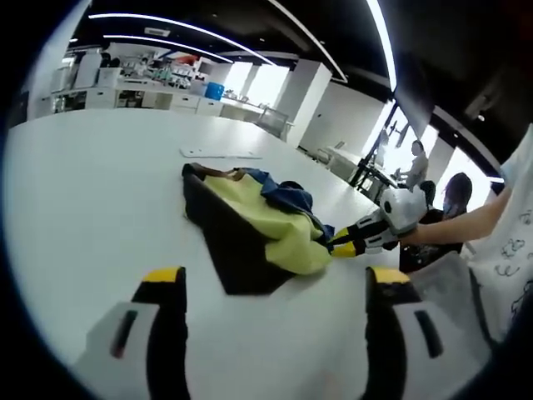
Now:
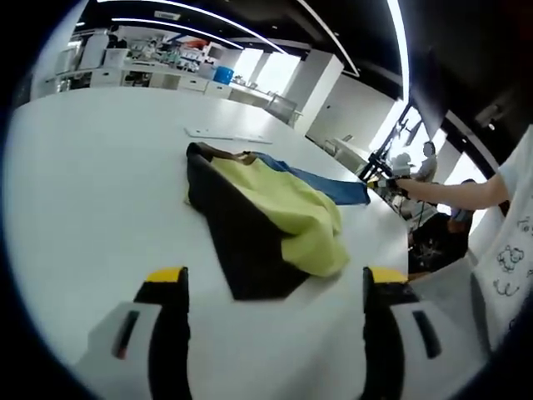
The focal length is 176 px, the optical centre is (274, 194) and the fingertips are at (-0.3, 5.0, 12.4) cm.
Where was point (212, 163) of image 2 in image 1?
[205, 181]
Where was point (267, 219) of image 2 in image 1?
[252, 227]
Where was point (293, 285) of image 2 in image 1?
[278, 282]
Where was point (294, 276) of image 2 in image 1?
[278, 275]
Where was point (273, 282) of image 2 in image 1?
[261, 280]
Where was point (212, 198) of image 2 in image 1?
[205, 212]
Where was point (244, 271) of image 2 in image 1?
[234, 272]
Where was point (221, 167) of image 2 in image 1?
[212, 185]
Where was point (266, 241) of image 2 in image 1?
[253, 246]
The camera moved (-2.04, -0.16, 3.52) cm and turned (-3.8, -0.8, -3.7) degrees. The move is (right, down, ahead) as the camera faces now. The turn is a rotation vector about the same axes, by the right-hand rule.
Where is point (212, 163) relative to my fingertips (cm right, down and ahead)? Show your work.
In image 1: (205, 181)
Lens distortion: small
Corrected for the turn = (205, 181) rotated by (3.8, 0.8, 3.7) degrees = (209, 165)
Disparity in x = 209 − 212 = -3 px, too small to triangulate
Estimated depth ≈ 30.2 cm
Right of the camera ≈ -11.2 cm
Down from the camera ≈ -5.7 cm
From the fingertips = (right, down, depth) − fingertips = (-11.2, -5.7, 30.2) − (-0.3, 5.0, 12.4) = (-10.9, -10.7, 17.8) cm
Is that point where the fingertips would close? no
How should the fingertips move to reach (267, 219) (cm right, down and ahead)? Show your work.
In image 1: (252, 227)
Lens distortion: small
Corrected for the turn = (252, 227) rotated by (3.8, 0.8, 3.7) degrees = (253, 214)
Disparity in x = 253 − 267 = -14 px
Pixels from centre = 253 − 274 = -21 px
Depth = (focal length × move right − pixels from centre × move ahead) ÷ disparity = (176 × (-2.04) − (-21) × 3.52) ÷ (-14) = (-359.04 − (-73.92)) ÷ (-14) = -285.12 ÷ (-14) = 20.4 cm
Right of the camera = (x − centre x) × depth ÷ focal length = (267 − 274) × 20.4 ÷ 176 = -0.8 cm
Down from the camera = (y − centre y) × depth ÷ focal length = (219 − 194) × 20.4 ÷ 176 = 2.9 cm
From the fingertips = (right, down, depth) − fingertips = (-0.8, 2.9, 20.4) − (-0.3, 5.0, 12.4) = (-0.5, -2.1, 8.0) cm
Is that point where the fingertips would close? no
